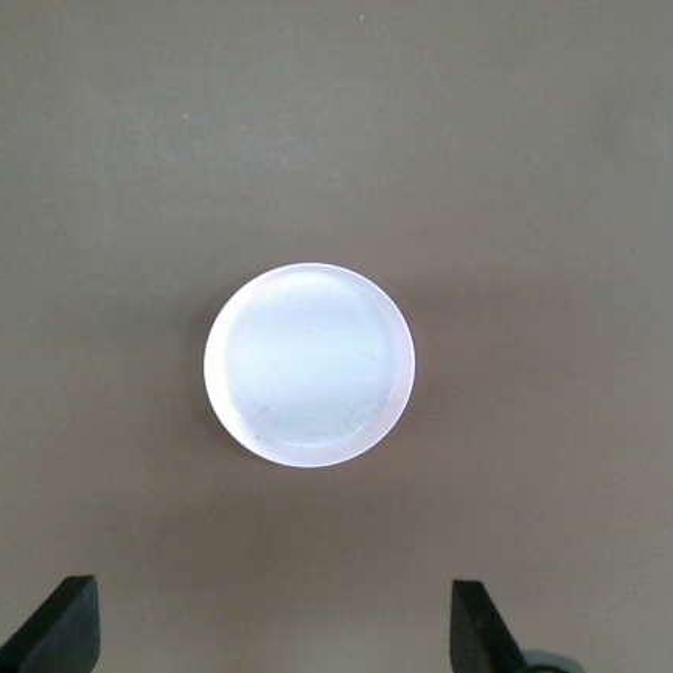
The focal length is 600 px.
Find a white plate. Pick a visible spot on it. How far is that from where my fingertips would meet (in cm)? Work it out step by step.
Where the fingertips would meet: at (279, 594), depth: about 16.4 cm
White plate: at (310, 358), depth: about 54.1 cm
Ahead = object depth - fingertip depth = 54.1 - 16.4 = 37.7 cm
Right of the fingertips: about 0.2 cm
Down from the fingertips: about -7.5 cm
Straight-line distance = sqrt(ahead^2 + right^2 + down^2) = sqrt(37.7^2 + 0.2^2 + (-7.5)^2) = 38.4 cm
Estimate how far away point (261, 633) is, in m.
0.613
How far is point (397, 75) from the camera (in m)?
0.487
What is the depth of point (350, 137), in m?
0.497
